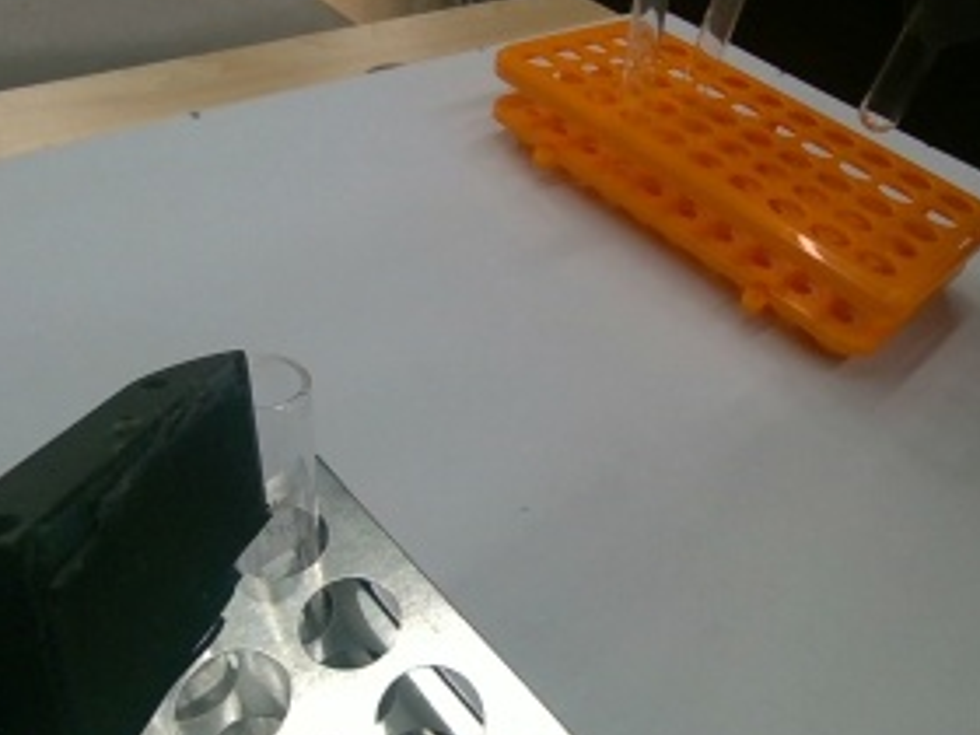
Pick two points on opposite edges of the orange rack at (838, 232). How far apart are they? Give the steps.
Physical size ~ 23.8 cm
Opposite edges: (499, 59), (932, 290)
Size in pixels = sqrt((932 - 499)**2 + (290 - 59)**2) = 491 px
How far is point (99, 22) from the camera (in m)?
1.827
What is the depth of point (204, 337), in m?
0.287
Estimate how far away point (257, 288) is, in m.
0.310
